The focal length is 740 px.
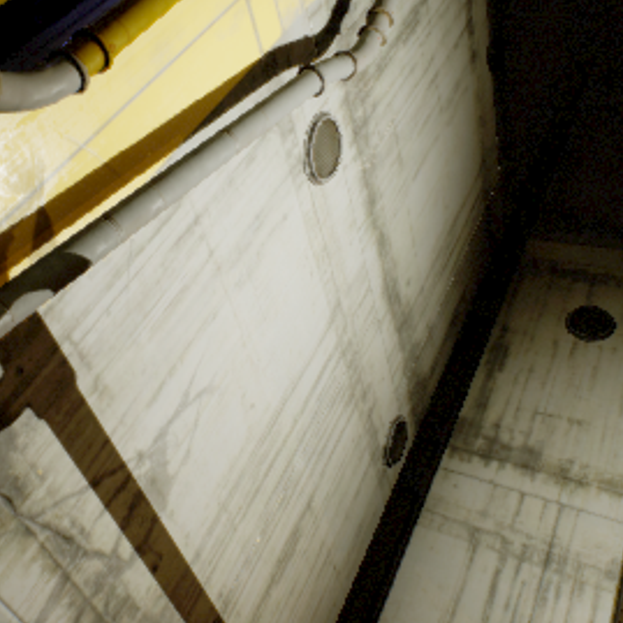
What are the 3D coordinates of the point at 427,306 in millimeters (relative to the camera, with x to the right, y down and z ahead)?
(1878, -143, 12892)

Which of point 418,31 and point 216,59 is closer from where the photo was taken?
point 216,59

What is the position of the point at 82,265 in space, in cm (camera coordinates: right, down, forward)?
(-152, -31, 471)

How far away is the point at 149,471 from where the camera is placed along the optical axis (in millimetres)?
6666

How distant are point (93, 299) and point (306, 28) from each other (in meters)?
4.00

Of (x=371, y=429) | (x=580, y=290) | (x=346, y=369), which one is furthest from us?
(x=580, y=290)

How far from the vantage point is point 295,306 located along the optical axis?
862 cm

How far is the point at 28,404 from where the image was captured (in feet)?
17.1

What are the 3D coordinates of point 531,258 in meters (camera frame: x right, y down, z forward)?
(4.51, -1.21, 16.20)

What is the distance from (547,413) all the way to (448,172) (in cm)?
447

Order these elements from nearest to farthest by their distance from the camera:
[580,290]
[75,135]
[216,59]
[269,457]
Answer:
[75,135] < [216,59] < [269,457] < [580,290]

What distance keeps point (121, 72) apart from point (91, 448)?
9.77 feet

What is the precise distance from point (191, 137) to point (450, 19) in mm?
6936

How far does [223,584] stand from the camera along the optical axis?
8.25 metres

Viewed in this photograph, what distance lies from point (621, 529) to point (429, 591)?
9.73 ft

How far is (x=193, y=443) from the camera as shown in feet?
23.7

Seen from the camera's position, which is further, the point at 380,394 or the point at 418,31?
the point at 380,394

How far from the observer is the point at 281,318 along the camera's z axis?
27.5 ft

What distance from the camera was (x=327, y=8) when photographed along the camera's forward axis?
26.5 ft

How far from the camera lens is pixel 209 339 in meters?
7.15

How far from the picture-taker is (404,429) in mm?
12662

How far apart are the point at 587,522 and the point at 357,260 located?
5.55m

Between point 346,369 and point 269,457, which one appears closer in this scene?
point 269,457
